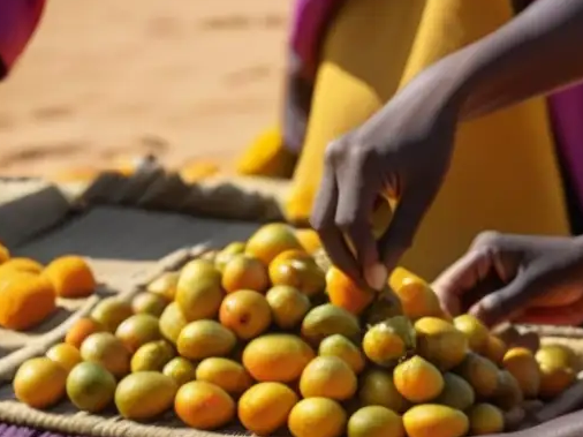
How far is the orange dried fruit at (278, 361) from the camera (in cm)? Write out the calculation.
Edge pixels: (242, 355), (314, 355)
Actual size ≈ 11.3 cm
Apparent size = 314 − 242 = 72 px
Focal length ≈ 1510 px
Distance from the camera = focal length × actual size / apparent size = 1510 × 11.3 / 72 = 237.0 cm
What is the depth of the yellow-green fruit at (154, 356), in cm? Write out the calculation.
Edge pixels: (131, 355), (174, 355)
Actual size ≈ 7.0 cm
Apparent size = 174 − 131 = 43 px
Distance from the camera = focal length × actual size / apparent size = 1510 × 7.0 / 43 = 245.8 cm
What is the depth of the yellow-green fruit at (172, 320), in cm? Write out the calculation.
Edge pixels: (180, 308), (162, 336)
Actual size ≈ 5.5 cm
Apparent size = √((180 − 162)² + (336 − 308)²) = 33 px
Distance from the camera = focal length × actual size / apparent size = 1510 × 5.5 / 33 = 251.7 cm
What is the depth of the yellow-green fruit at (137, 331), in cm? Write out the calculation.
Edge pixels: (117, 339), (157, 317)
Actual size ≈ 7.6 cm
Apparent size = √((157 − 117)² + (339 − 317)²) = 46 px
Distance from the camera = focal length × actual size / apparent size = 1510 × 7.6 / 46 = 249.5 cm
